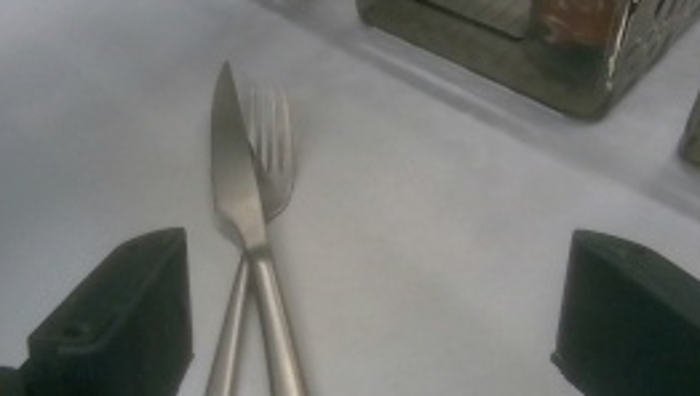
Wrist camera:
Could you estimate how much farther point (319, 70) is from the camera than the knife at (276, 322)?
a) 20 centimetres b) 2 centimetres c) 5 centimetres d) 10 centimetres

d

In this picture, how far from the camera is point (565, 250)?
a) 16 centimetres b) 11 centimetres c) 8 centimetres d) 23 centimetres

d

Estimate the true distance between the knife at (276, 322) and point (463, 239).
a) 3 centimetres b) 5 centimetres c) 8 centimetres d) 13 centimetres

c

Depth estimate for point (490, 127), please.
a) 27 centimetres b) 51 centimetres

a

